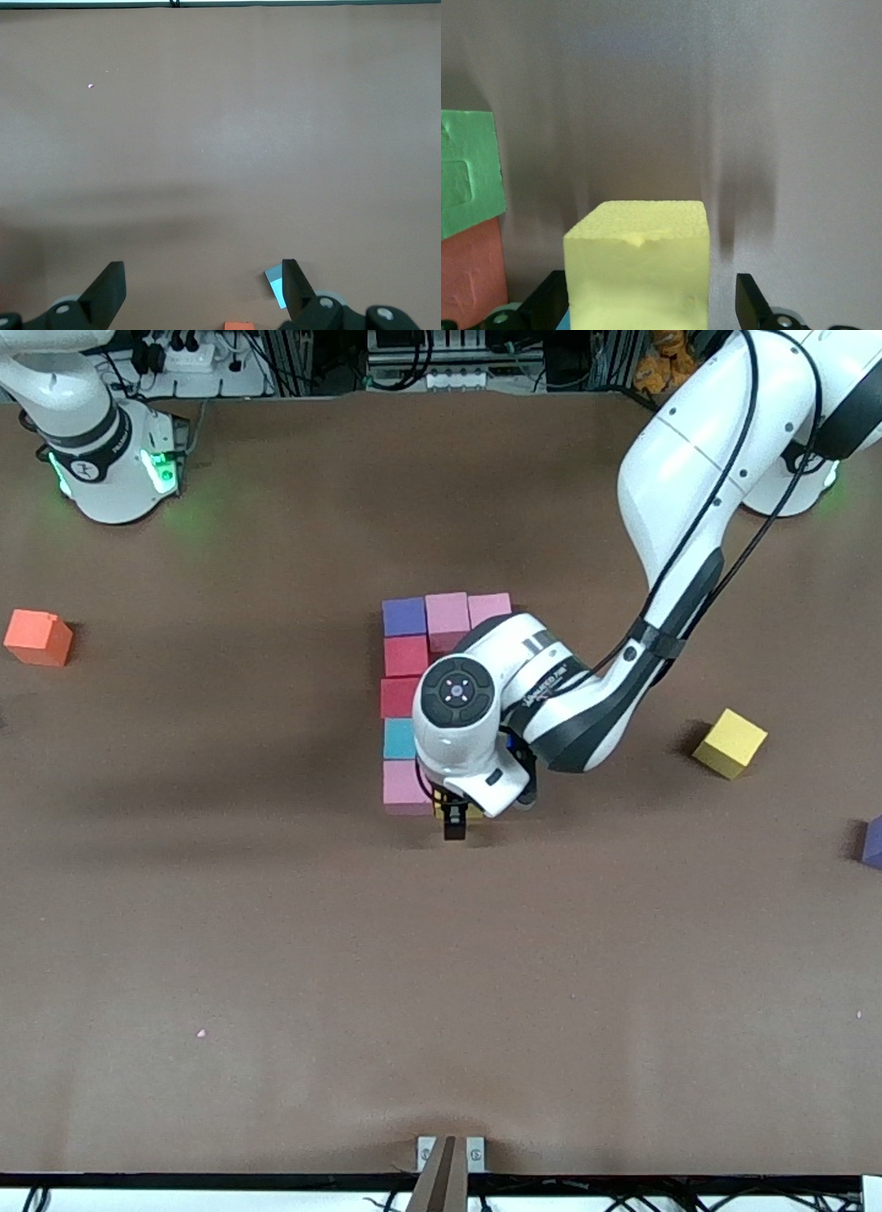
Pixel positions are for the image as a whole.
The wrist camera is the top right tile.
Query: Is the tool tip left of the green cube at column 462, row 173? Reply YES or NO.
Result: NO
